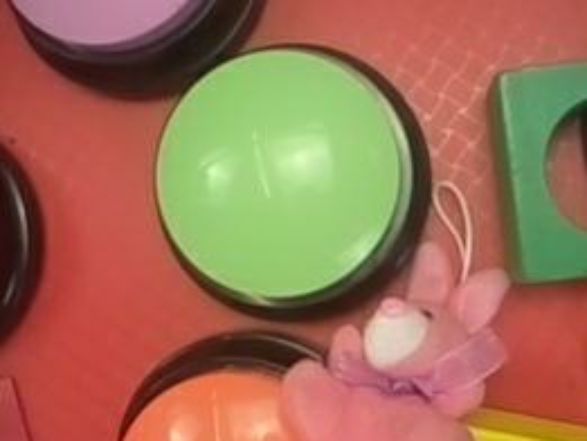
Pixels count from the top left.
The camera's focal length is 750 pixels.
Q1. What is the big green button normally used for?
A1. It is normally pressed to trigger something, such as a sound or a light.

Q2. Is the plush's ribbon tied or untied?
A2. Tied

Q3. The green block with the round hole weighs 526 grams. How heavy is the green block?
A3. 526 grams

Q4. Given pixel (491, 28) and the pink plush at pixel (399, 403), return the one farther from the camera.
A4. Pixel (491, 28)

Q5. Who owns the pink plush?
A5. I can't tell from the photo who owns the pink plush.

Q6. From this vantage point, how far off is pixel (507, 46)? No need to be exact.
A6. 23 centimeters

